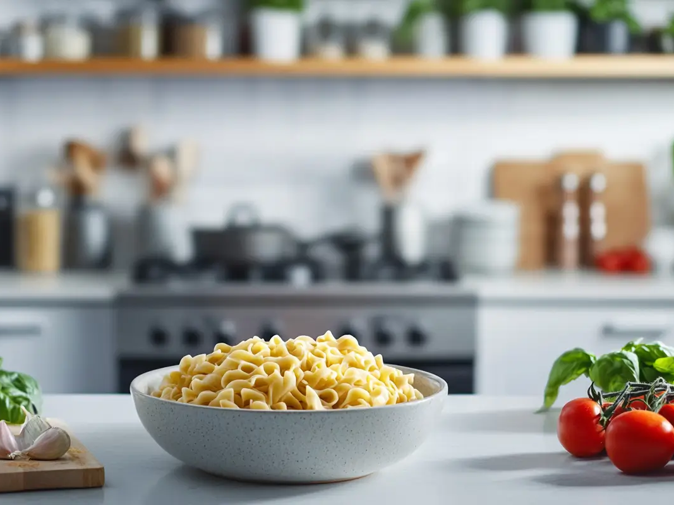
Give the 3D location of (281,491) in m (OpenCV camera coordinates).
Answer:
(-0.06, 0.24, 1.07)

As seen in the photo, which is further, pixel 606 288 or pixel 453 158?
pixel 453 158

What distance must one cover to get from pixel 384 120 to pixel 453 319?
971mm

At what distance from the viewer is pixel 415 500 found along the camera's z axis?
1.04m

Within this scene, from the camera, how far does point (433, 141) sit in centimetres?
368

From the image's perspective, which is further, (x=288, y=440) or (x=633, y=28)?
(x=633, y=28)

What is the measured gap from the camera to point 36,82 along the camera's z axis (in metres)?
3.61

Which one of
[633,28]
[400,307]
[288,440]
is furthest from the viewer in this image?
[633,28]

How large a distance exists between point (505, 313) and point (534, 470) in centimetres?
184

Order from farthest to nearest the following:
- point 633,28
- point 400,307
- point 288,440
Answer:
point 633,28, point 400,307, point 288,440

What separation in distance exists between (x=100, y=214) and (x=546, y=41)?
1.57 m

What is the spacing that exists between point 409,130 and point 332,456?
271 centimetres

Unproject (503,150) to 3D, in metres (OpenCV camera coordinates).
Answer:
(0.57, -0.35, 3.68)

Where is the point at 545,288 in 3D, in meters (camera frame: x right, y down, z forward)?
(0.60, 0.10, 3.08)

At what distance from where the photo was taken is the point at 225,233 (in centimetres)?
321

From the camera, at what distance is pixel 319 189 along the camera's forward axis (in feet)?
12.1

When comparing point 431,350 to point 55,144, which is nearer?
point 431,350

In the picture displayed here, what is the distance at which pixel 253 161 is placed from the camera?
367 centimetres

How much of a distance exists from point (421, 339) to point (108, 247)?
124 cm

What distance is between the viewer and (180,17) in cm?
343

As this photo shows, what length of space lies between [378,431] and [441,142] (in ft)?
8.88

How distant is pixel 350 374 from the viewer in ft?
3.59

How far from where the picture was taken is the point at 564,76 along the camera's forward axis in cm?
346
